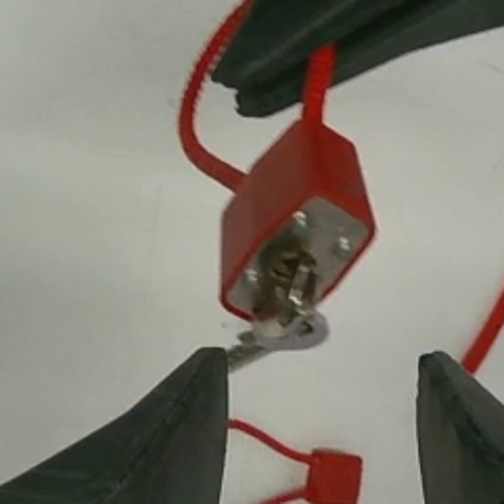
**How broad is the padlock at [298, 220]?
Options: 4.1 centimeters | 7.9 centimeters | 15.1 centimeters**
4.1 centimeters

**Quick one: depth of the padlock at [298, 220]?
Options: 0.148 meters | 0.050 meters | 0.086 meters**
0.148 meters

